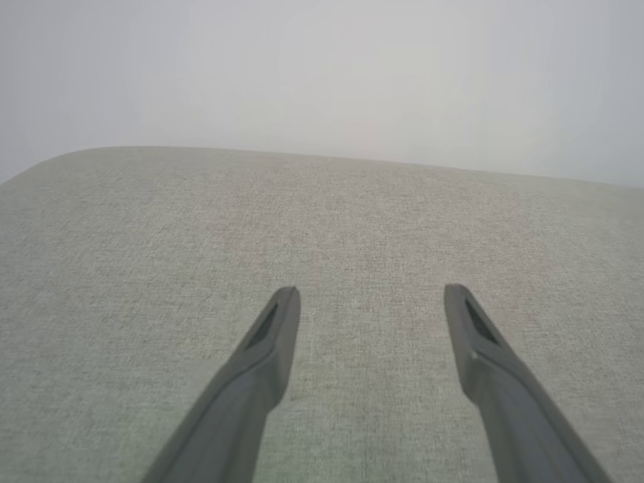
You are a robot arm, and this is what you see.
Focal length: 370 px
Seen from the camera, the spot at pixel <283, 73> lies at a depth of 53.6 centimeters.
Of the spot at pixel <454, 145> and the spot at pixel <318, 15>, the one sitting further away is the spot at pixel <454, 145>.
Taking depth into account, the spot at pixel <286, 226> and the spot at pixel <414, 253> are 10.0 centimeters apart.
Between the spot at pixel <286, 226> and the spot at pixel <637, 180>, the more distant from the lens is the spot at pixel <637, 180>.
